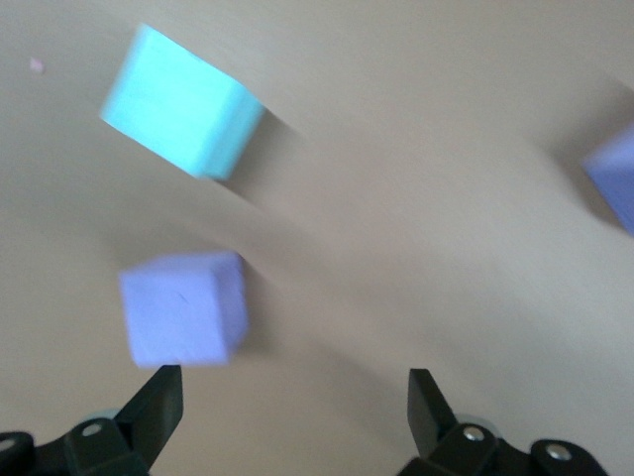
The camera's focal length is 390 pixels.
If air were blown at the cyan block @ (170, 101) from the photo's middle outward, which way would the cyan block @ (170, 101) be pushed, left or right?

Left

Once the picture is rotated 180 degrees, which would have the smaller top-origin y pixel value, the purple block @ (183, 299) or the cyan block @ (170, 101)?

The purple block

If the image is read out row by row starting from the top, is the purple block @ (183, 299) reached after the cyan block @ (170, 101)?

Yes

